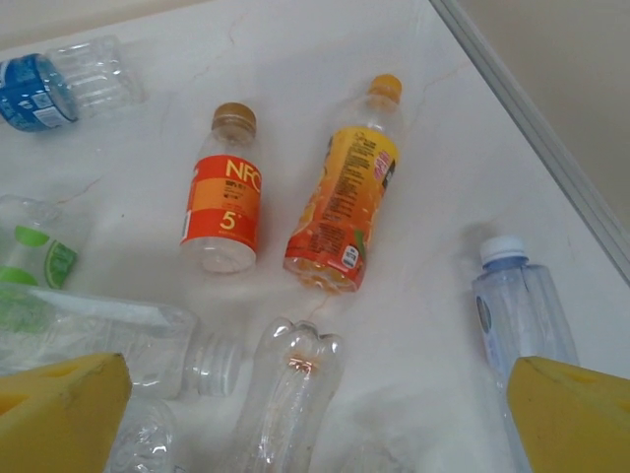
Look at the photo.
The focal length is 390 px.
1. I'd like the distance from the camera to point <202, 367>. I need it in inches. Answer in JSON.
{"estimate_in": 9.6}
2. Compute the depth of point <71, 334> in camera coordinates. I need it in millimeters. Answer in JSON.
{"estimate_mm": 249}
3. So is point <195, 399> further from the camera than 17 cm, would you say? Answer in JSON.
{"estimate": true}
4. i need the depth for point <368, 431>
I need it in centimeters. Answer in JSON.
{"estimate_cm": 28.1}
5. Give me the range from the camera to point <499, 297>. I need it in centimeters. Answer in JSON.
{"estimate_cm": 28.1}
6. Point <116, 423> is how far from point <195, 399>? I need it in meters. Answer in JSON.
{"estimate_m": 0.219}
